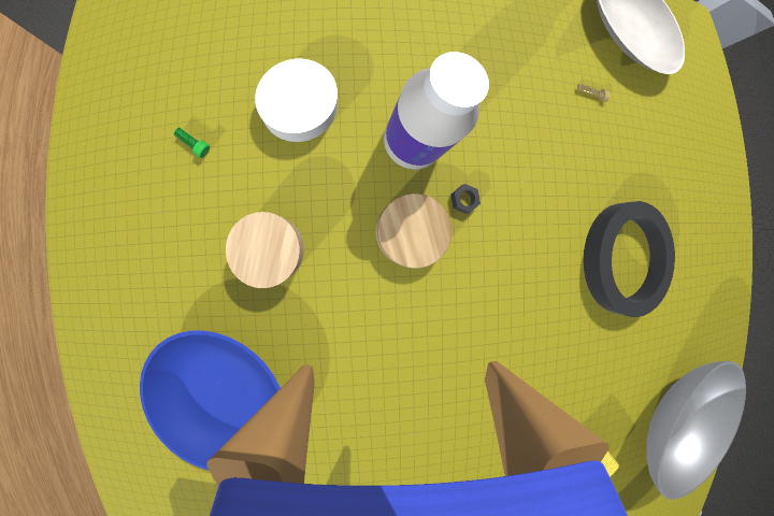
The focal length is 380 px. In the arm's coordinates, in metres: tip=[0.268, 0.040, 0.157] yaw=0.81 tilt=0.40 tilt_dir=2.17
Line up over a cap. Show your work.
Cap: pixel (297, 99)
Going straight down, the gripper lands at: (367, 304)
Error right in the picture ≈ -0.051 m
Error up in the picture ≈ 0.149 m
Picture right, in the arm's axes = (cos(yaw), sin(yaw)) = (cos(0.81), sin(0.81)) = (0.689, 0.724)
Picture up, in the arm's axes = (-sin(yaw), cos(yaw)) = (-0.724, 0.689)
Move = error right · picture right + error up · picture up = -0.051 · (0.689, 0.724) + 0.149 · (-0.724, 0.689) = (-0.143, 0.066) m
Target = tip + move = (0.268, 0.040) + (-0.143, 0.066) = (0.125, 0.106) m
Length of the move = √((-0.143)² + 0.066²) = 0.157 m
Lined up before the move (within 0.02 m)? 0.157 ≥ 0.02, so no
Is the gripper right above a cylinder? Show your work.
Cylinder: pixel (414, 230)
Going straight down, the gripper lands at: (367, 304)
Error right in the picture ≈ 0.032 m
Error up in the picture ≈ 0.055 m
Picture right, in the arm's axes = (cos(yaw), sin(yaw)) = (cos(0.81), sin(0.81)) = (0.689, 0.724)
Picture up, in the arm's axes = (-sin(yaw), cos(yaw)) = (-0.724, 0.689)
Move = error right · picture right + error up · picture up = 0.032 · (0.689, 0.724) + 0.055 · (-0.724, 0.689) = (-0.018, 0.061) m
Target = tip + move = (0.268, 0.040) + (-0.018, 0.061) = (0.250, 0.101) m
Length of the move = √((-0.018)² + 0.061²) = 0.064 m
Lined up (within 0.02 m)? 0.064 ≥ 0.02, so no
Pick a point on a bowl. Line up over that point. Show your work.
Bowl: pixel (202, 391)
Going straight down, the gripper lands at: (367, 304)
Error right in the picture ≈ -0.133 m
Error up in the picture ≈ -0.070 m
Picture right, in the arm's axes = (cos(yaw), sin(yaw)) = (cos(0.81), sin(0.81)) = (0.689, 0.724)
Picture up, in the arm's axes = (-sin(yaw), cos(yaw)) = (-0.724, 0.689)
Move = error right · picture right + error up · picture up = -0.133 · (0.689, 0.724) + (-0.070) · (-0.724, 0.689) = (-0.041, -0.145) m
Target = tip + move = (0.268, 0.040) + (-0.041, -0.145) = (0.227, -0.105) m
Length of the move = √((-0.041)² + (-0.145)²) = 0.151 m
Lined up before the move (within 0.02 m)? 0.151 ≥ 0.02, so no
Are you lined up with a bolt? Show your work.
Bolt: pixel (192, 143)
Going straight down, the gripper lands at: (367, 304)
Error right in the picture ≈ -0.133 m
Error up in the picture ≈ 0.124 m
Picture right, in the arm's axes = (cos(yaw), sin(yaw)) = (cos(0.81), sin(0.81)) = (0.689, 0.724)
Picture up, in the arm's axes = (-sin(yaw), cos(yaw)) = (-0.724, 0.689)
Move = error right · picture right + error up · picture up = -0.133 · (0.689, 0.724) + 0.124 · (-0.724, 0.689) = (-0.181, -0.011) m
Target = tip + move = (0.268, 0.040) + (-0.181, -0.011) = (0.087, 0.029) m
Length of the move = √((-0.181)² + (-0.011)²) = 0.181 m
Lined up (within 0.02 m)? 0.181 ≥ 0.02, so no
